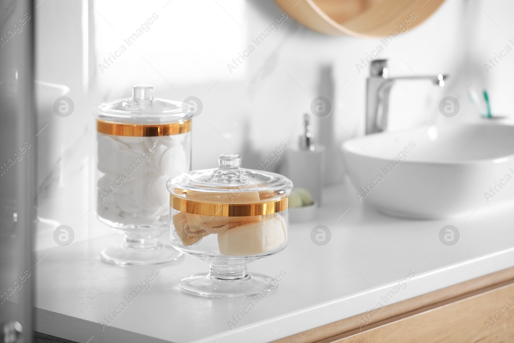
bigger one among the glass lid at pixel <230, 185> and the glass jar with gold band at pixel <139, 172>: the glass jar with gold band
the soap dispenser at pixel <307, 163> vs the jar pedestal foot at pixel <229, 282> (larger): the soap dispenser
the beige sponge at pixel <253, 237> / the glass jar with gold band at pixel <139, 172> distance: 202 mm
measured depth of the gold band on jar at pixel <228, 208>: 971 mm
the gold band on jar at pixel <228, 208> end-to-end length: 139 mm
